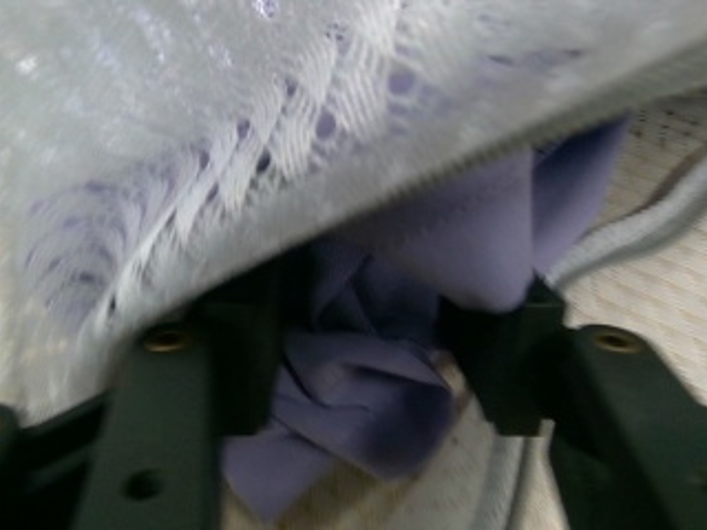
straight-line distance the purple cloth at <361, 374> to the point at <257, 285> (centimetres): 3.2
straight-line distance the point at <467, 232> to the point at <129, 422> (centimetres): 5.4
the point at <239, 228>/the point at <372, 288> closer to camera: point at <239, 228>
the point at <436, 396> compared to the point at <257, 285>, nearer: point at <257, 285>
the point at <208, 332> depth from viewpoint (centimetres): 7.4
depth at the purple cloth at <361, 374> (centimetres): 9.9
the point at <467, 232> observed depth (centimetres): 7.6
